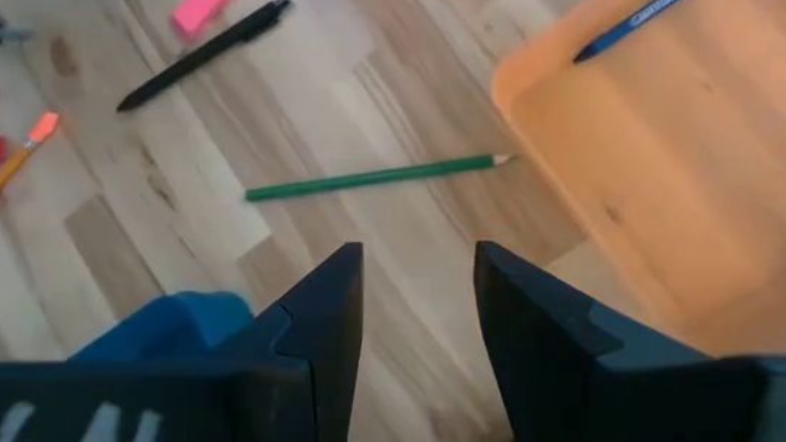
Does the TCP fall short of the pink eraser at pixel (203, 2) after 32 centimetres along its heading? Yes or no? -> No
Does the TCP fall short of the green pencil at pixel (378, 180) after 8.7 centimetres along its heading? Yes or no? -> Yes
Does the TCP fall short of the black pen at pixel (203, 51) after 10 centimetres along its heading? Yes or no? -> Yes
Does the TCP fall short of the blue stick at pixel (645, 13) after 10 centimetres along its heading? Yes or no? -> Yes
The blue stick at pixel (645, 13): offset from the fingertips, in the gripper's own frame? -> Right: 5.6 inches / up: 2.0 inches / forward: 7.5 inches
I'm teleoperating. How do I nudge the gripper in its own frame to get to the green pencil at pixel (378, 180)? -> Left: 0.4 inches / down: 2.0 inches / forward: 7.3 inches
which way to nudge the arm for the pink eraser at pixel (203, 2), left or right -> Left
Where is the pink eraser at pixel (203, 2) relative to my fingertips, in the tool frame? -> Left: 5.2 inches / up: 2.2 inches / forward: 9.9 inches
